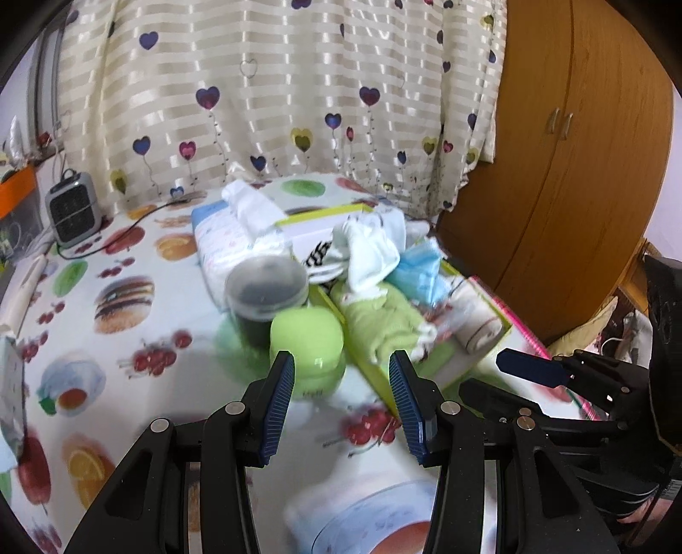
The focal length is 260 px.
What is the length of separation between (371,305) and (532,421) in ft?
0.506

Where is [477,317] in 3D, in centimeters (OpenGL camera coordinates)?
(12.5, -2.5, -21.5)

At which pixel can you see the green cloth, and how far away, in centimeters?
(380, 324), 17.6 centimeters

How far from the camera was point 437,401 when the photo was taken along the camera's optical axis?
0.080 metres

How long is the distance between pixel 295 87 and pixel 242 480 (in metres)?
0.743

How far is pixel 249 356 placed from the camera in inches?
8.58

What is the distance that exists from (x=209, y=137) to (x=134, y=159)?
20.2 cm

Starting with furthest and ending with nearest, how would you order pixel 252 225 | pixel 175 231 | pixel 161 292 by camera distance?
1. pixel 175 231
2. pixel 161 292
3. pixel 252 225

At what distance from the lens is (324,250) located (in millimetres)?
300

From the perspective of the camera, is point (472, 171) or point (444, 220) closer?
point (472, 171)

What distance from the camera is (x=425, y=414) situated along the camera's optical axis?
7.4 centimetres

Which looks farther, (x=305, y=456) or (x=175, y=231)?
(x=175, y=231)

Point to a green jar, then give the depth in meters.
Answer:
(307,341), 0.165 meters

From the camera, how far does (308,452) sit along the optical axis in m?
0.163

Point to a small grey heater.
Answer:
(73, 209)

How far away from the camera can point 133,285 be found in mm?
260

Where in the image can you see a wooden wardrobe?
[576, 171]

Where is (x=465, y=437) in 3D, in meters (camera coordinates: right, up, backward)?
(0.036, -0.042, -0.060)

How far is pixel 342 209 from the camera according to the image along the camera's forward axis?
380mm

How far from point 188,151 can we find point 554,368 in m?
0.742

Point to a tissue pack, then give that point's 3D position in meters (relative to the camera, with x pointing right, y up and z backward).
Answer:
[222,239], at (-0.112, 0.048, -0.229)

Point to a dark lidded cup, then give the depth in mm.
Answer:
(264, 290), 198 mm

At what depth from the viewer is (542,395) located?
20.0cm
